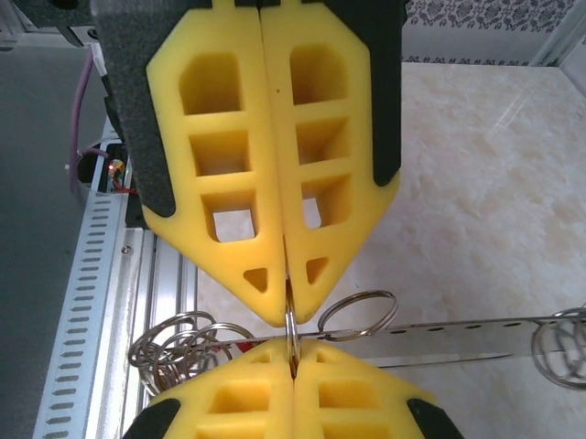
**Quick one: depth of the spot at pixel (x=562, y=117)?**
Roughly 24.8 in.

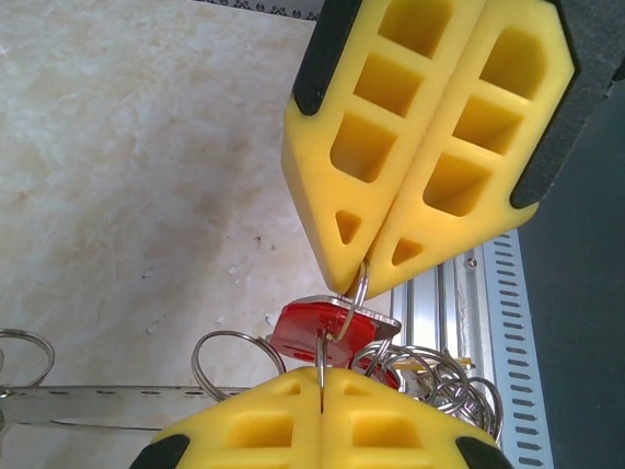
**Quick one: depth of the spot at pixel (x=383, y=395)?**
Roughly 3.0 in.

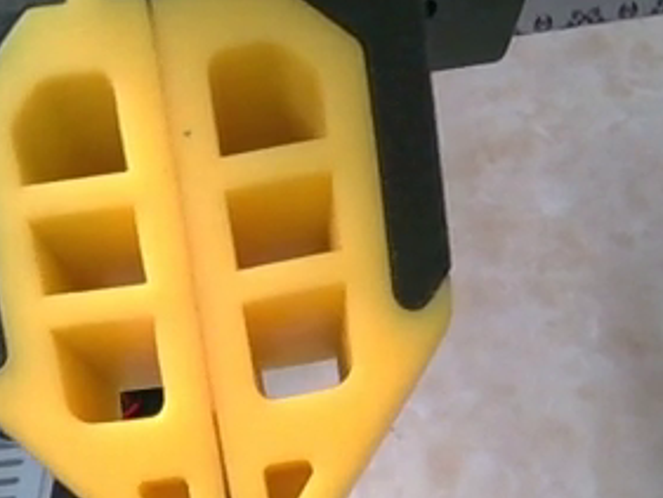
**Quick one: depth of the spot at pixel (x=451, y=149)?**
Roughly 22.5 in.

